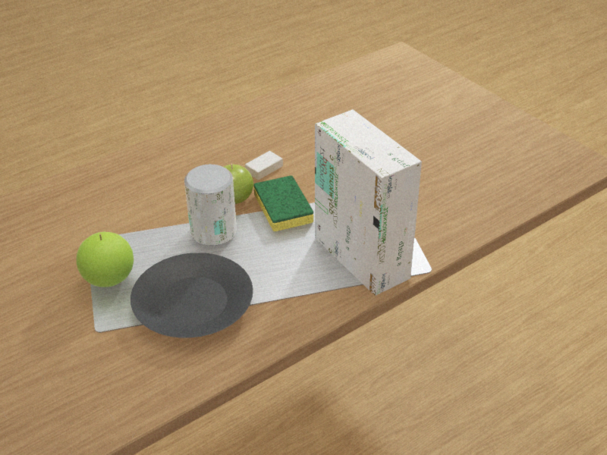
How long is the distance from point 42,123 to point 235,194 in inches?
66.90

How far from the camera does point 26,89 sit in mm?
3101

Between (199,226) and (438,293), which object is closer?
(199,226)

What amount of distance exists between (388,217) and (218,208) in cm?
27.8

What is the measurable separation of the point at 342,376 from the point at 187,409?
38.31 inches

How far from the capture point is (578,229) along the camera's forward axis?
8.171 feet

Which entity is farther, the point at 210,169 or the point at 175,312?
the point at 210,169

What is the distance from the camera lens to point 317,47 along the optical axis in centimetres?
332.1

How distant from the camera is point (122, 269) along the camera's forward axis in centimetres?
128.8

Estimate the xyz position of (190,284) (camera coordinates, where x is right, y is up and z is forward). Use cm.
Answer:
(-16.8, -8.5, 132.0)

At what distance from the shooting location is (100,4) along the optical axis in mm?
3613

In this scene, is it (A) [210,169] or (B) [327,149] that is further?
(A) [210,169]

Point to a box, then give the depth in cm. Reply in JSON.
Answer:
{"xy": [366, 200], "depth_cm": 122.3}

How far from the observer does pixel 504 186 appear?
1.510 m

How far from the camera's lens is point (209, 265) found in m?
1.340

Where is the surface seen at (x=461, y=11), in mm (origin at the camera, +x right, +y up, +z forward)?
(632, 863, 3538)

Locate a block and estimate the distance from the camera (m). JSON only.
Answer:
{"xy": [264, 164], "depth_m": 1.533}

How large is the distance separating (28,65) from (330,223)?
2.241 m

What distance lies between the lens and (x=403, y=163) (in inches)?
46.82
